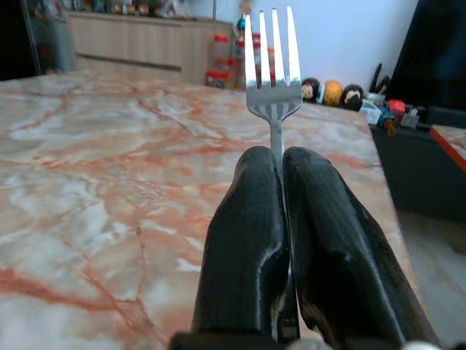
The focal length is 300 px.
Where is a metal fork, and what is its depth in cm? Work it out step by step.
Position in the image: (271, 102)
Edge pixels: (246, 94), (302, 90)
Size in pixels = √((302 - 246)² + (94 - 90)²) = 56 px
True size ≈ 2.4 cm
Depth = focal length · true size / size in pixels = 300 · 2.4 / 56 = 12.9 cm
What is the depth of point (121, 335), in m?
0.179
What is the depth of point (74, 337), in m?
0.175
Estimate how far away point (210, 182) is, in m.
0.351
